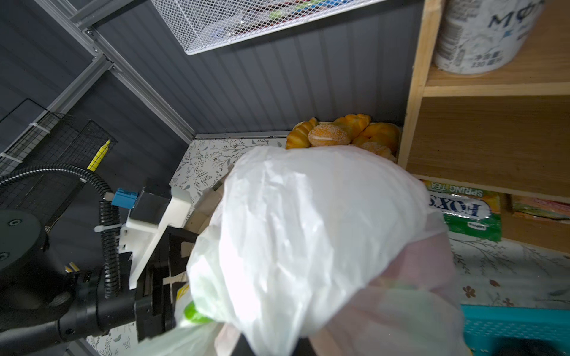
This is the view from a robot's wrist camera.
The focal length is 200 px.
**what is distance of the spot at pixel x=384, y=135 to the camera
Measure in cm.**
Estimated at 48.1 cm.

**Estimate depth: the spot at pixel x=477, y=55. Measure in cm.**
15.6 cm, roughly.

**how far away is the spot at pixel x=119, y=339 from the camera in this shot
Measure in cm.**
Looks like 55.2 cm.

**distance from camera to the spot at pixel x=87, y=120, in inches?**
That's 23.9 in.

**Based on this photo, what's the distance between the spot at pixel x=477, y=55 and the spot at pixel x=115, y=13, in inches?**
The distance is about 29.6 in.

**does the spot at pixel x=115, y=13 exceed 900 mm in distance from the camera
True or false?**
false

